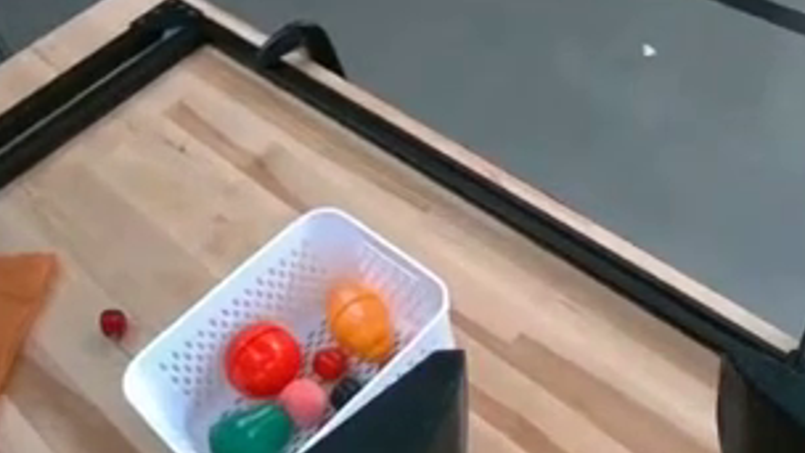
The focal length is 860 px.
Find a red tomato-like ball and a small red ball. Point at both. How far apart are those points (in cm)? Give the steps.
Red tomato-like ball: at (260, 356), depth ≈ 61.4 cm
Small red ball: at (115, 324), depth ≈ 69.4 cm
Offset in the image plane ≈ 14.4 cm
Depth offset = 69.4 - 61.4 = 8.0 cm
Distance = √(offset in the image plane² + depth offset²) = √(14.4² + 8.0²) = 16.5 cm
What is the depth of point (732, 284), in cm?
170.9
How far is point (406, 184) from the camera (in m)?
0.763
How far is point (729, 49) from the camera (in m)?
2.131
